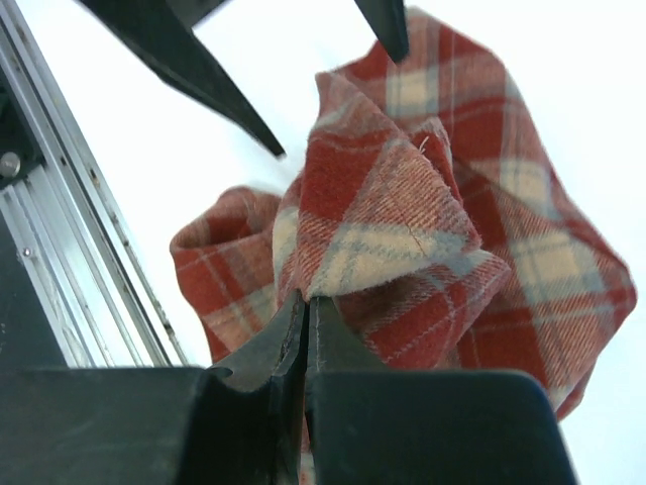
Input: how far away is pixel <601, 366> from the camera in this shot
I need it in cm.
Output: approximately 28.8cm
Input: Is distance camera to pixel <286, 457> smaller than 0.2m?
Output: yes
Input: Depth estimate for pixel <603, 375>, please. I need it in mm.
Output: approximately 287mm
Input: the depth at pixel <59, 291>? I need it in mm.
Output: approximately 421mm
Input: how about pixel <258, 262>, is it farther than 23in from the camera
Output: no
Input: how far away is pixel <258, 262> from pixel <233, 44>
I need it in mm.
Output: approximately 241mm
